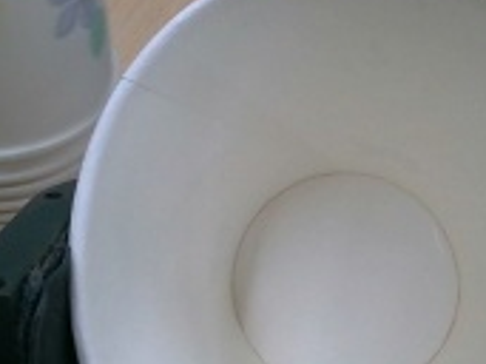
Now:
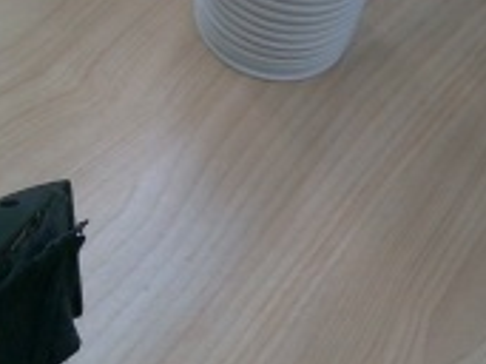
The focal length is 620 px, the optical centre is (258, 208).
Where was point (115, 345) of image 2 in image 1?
out of view
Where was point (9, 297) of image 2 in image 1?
on the gripper
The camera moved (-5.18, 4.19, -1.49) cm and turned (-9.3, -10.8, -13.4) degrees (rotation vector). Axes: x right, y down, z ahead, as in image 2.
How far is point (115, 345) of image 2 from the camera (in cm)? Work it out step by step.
Same point in image 1: out of view, so can't triangulate
Depth by eye ~ 21.1 cm
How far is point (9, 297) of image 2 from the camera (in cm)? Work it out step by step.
Same point in image 1: it moves with the camera, so can't triangulate
Depth by eye ~ 7.5 cm
